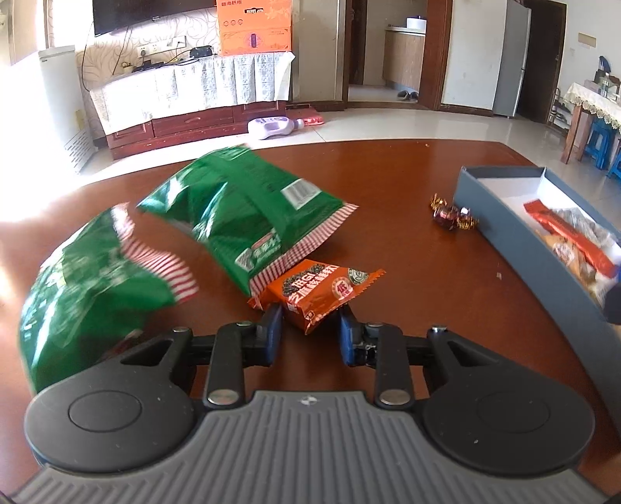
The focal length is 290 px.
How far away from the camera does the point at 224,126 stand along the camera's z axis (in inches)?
62.21

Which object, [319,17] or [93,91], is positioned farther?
[319,17]

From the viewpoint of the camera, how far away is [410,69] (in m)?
2.56

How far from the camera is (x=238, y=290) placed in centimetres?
18.4

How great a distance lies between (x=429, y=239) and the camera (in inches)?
8.88

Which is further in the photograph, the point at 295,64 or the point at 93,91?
the point at 295,64

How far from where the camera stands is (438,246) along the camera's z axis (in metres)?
0.22

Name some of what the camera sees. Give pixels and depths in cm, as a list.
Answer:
- orange snack packet [319, 292]: 14.3 cm
- orange box [254, 25]: 121.2 cm
- green bag [248, 209]: 16.4 cm

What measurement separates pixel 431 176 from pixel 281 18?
146.7 cm

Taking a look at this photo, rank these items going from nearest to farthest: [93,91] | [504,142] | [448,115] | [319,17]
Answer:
[93,91]
[319,17]
[504,142]
[448,115]

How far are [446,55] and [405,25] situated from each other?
4.044ft

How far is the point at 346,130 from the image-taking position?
5.619 feet

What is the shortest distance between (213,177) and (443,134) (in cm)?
202.3

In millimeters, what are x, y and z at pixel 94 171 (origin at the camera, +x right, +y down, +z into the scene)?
(-1328, -435, 1365)

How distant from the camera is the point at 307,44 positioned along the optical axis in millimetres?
1673

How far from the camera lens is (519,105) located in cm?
295.6

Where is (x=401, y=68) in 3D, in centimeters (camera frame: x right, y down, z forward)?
(101.2, -194.4, 269.0)

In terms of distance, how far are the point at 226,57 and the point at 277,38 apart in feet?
0.98
